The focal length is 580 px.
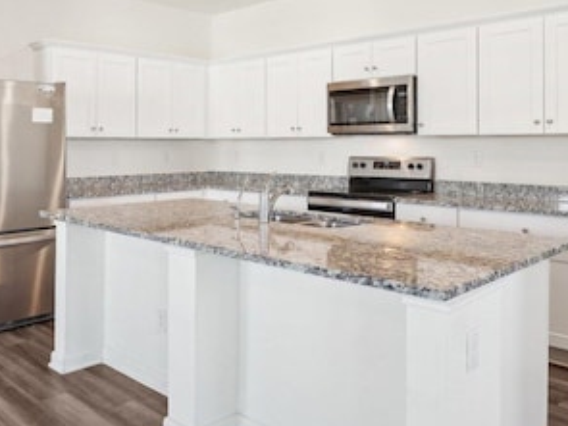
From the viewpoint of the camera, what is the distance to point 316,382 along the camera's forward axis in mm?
2328

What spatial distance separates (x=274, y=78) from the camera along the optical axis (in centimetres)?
520

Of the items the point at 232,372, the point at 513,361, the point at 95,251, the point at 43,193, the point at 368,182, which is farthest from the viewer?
the point at 368,182

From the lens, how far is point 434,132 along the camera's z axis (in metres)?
4.30

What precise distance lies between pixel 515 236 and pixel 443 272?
0.88 m

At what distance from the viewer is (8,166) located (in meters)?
3.85

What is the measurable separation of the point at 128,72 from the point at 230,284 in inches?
122

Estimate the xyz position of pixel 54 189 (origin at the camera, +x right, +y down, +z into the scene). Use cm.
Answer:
(-170, -18, 414)

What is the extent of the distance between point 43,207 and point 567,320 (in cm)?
346

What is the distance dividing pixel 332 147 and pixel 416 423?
3673 millimetres

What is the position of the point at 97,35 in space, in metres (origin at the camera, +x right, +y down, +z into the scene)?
(-1.74, -1.64, 5.08)

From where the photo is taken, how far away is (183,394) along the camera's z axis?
2.49 metres

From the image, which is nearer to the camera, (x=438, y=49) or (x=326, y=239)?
(x=326, y=239)

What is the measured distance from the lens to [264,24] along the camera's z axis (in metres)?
5.67

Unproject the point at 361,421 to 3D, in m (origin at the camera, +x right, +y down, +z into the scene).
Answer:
(0.26, 0.73, 2.21)

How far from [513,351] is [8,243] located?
127 inches

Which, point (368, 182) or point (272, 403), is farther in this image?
point (368, 182)

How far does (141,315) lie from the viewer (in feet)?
10.2

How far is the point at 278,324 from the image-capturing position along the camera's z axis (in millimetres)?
2448

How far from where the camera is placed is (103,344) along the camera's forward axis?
135 inches

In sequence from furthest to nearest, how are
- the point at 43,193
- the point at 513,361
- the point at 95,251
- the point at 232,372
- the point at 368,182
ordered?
the point at 368,182, the point at 43,193, the point at 95,251, the point at 232,372, the point at 513,361

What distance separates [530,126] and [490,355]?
7.75ft

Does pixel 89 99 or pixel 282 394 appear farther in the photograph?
pixel 89 99
